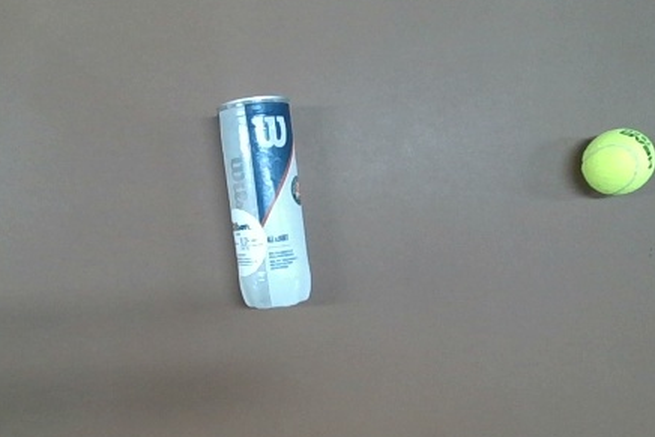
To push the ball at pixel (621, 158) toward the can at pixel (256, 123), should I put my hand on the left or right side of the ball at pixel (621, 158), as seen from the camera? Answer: right
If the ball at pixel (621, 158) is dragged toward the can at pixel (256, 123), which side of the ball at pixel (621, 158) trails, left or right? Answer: right
